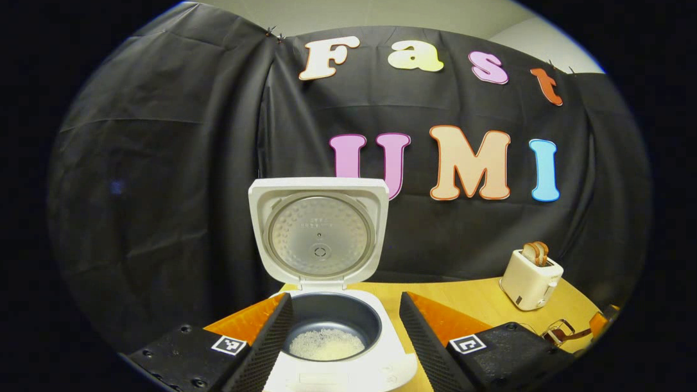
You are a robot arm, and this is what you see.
For the lid, the width is 22.4 centimetres.
